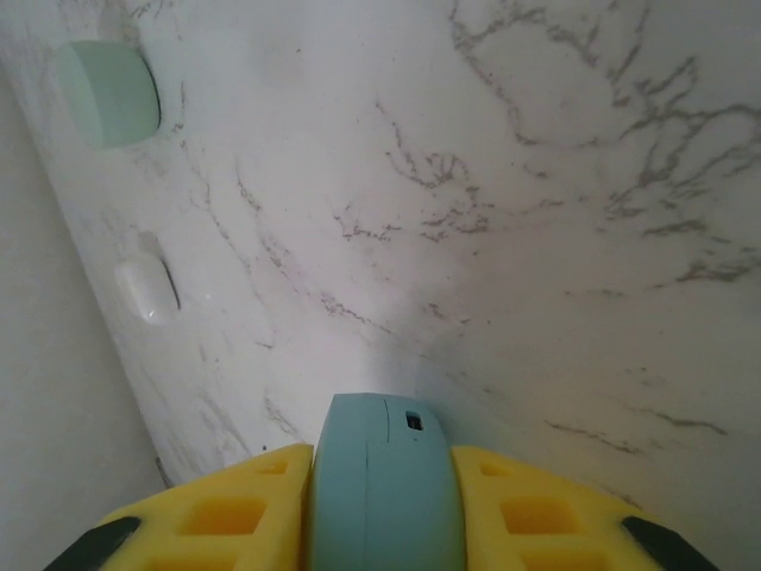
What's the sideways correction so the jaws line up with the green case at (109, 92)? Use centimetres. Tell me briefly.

From here, 10.3 centimetres to the left.

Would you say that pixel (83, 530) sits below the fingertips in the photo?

Yes.

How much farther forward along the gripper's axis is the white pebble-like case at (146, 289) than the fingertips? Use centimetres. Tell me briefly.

The white pebble-like case at (146, 289): 16.9 centimetres.

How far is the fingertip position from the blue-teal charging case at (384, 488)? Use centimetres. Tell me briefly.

1.9 centimetres away.

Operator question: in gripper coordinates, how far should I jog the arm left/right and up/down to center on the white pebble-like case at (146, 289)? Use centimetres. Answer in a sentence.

Aligning the claw with the white pebble-like case at (146, 289) in the gripper's own frame takes 13.4 centimetres to the left and 4.3 centimetres down.

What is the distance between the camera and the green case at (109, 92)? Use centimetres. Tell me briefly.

About 17.4 centimetres.

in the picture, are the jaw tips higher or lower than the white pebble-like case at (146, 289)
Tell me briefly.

In the picture, the jaw tips appear lower than the white pebble-like case at (146, 289).

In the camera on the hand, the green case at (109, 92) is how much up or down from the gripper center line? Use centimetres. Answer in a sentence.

That's 6.3 centimetres up, gripper frame.

